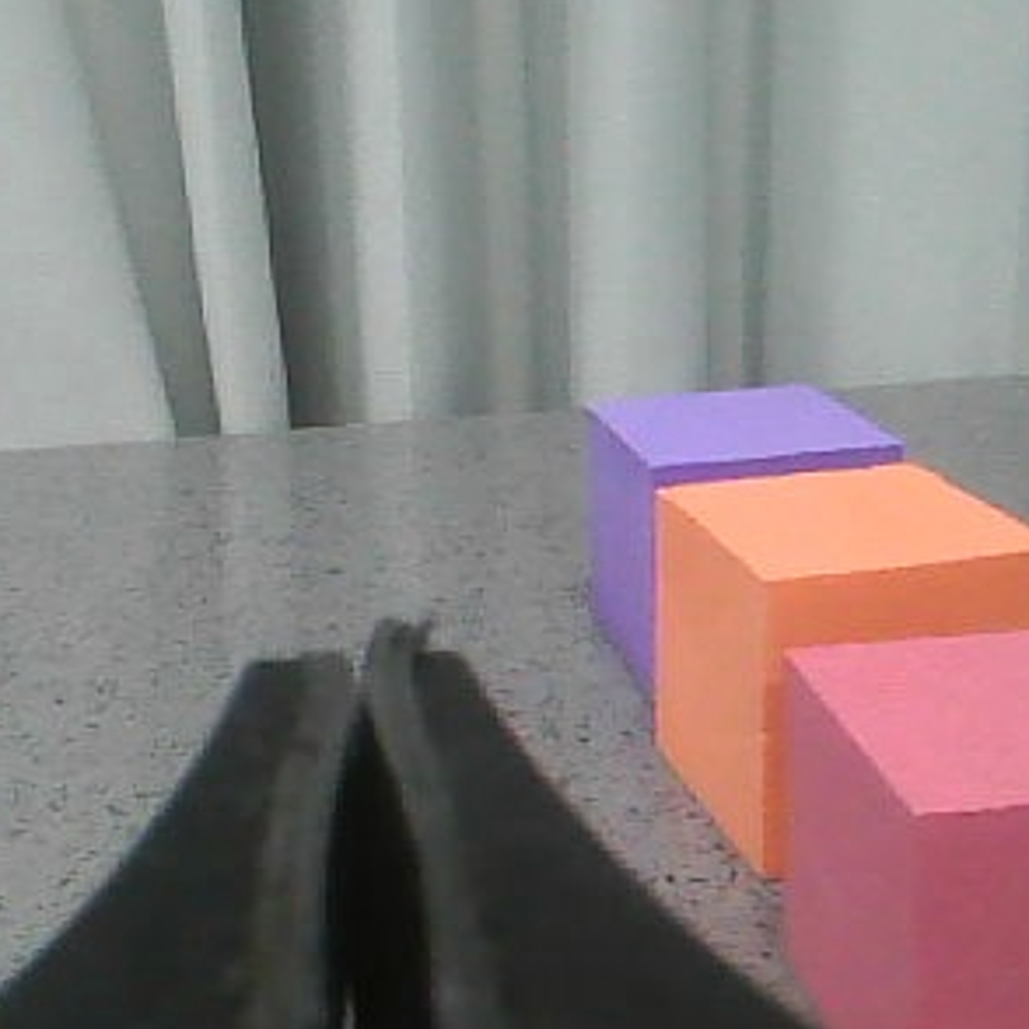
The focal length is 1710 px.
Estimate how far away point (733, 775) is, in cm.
34.0
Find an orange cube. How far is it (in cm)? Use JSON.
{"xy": [817, 554], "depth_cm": 32.8}
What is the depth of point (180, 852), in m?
0.088
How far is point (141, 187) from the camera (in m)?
0.654
